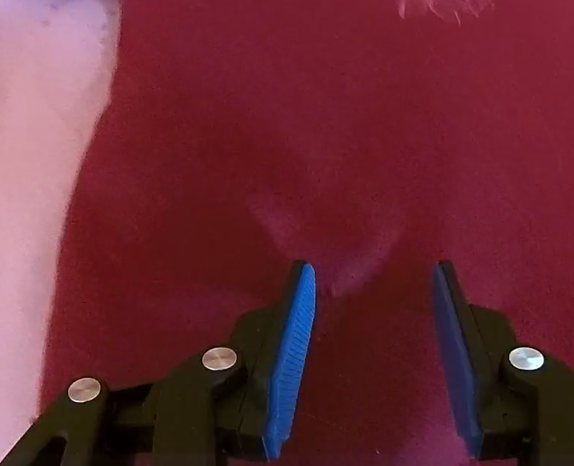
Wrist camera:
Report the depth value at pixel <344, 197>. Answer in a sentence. The depth of pixel <344, 197> is 0.146 m.
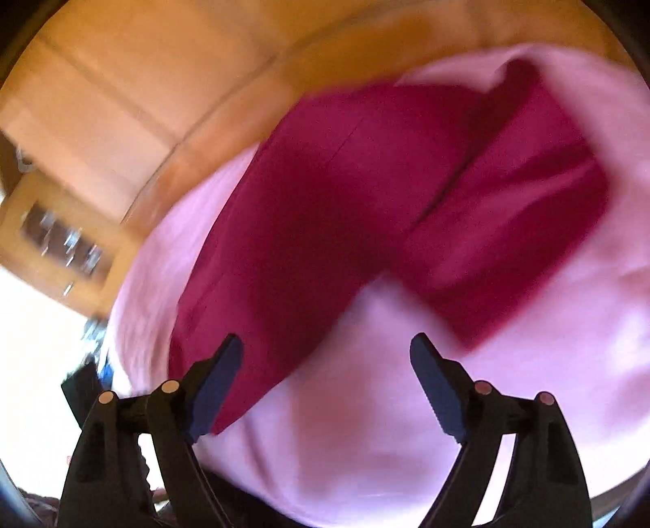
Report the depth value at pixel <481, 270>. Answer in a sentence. The depth of pixel <481, 270> is 0.144 m.
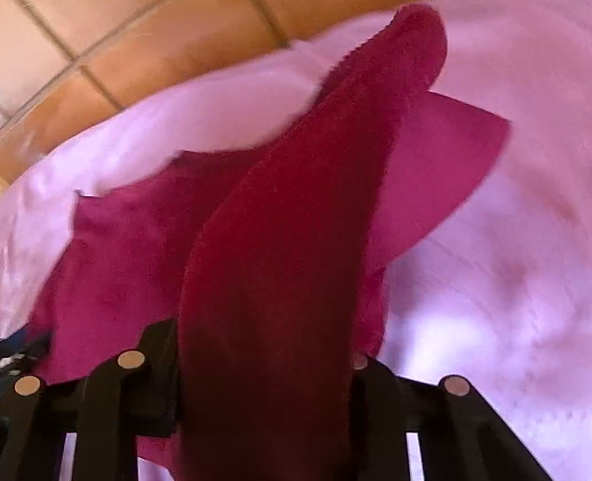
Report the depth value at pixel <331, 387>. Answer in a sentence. The depth of pixel <331, 387> is 0.075 m.
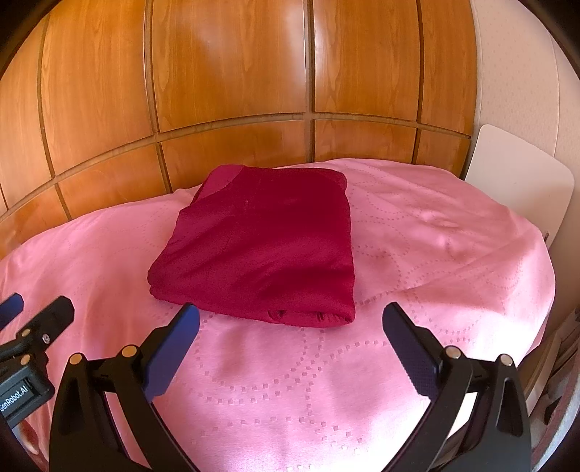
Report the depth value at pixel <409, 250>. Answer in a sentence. The depth of pixel <409, 250> is 0.278 m.
